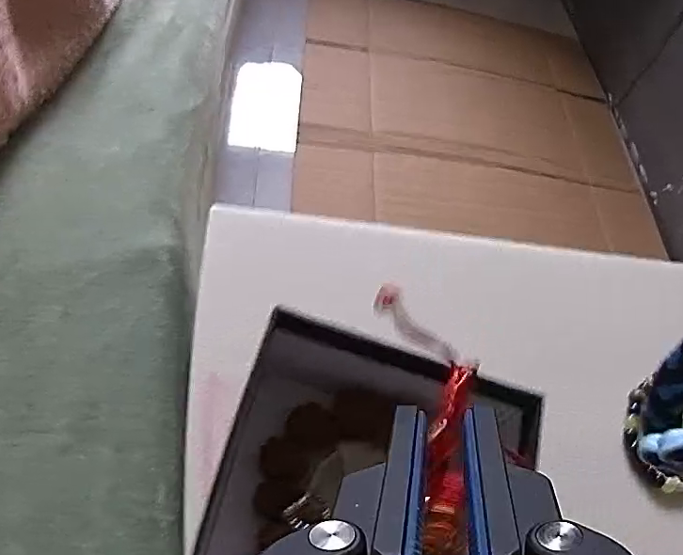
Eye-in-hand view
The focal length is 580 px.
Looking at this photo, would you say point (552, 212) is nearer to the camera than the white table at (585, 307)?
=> no
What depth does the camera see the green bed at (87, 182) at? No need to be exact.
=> 278 millimetres
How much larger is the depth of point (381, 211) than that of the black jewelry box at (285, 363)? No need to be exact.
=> 674 millimetres
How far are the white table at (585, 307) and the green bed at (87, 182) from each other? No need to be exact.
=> 278 millimetres
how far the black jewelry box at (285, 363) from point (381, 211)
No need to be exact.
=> 692 millimetres
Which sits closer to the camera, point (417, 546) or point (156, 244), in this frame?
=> point (417, 546)
